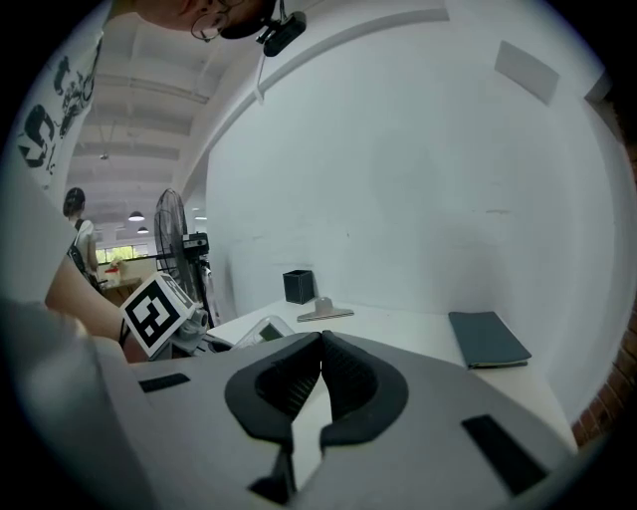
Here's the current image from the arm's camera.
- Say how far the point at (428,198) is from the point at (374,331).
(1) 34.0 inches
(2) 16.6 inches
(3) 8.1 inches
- 2
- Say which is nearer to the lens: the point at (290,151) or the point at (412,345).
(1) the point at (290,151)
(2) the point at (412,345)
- 2
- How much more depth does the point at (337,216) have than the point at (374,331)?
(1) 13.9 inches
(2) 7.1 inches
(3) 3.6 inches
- 2
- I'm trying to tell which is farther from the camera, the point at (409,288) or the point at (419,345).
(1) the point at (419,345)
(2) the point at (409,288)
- 2
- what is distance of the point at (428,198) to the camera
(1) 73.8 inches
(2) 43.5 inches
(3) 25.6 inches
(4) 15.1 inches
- 4
